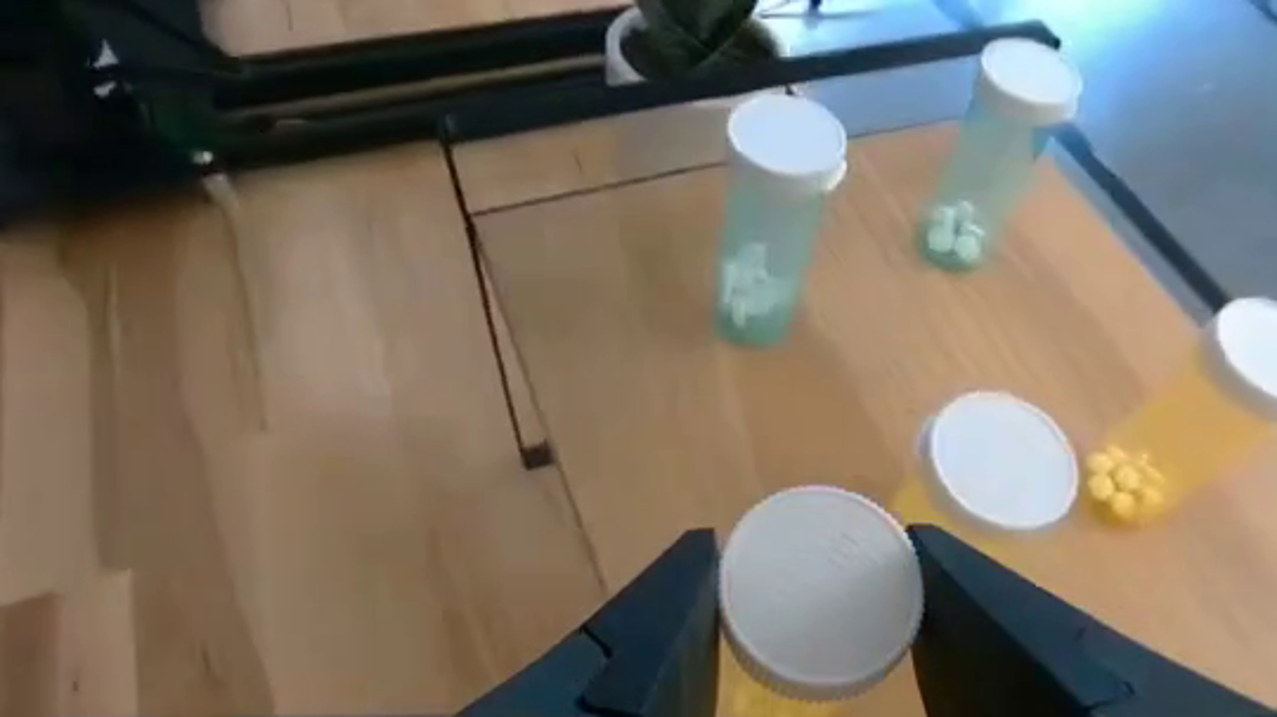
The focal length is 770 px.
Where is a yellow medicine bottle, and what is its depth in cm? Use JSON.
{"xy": [1261, 377], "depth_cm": 14.7}
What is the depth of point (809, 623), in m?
0.093
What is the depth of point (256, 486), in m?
0.324
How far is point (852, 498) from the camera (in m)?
0.102
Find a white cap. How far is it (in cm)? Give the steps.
Pixel: (819, 580)
Edge pixels: (820, 486), (820, 699)
Apparent span = 699 − 486 = 213 px
Physical span ≈ 2.7 cm
Depth = focal length × physical span / apparent span = 770 × 2.7 / 213 = 9.8 cm
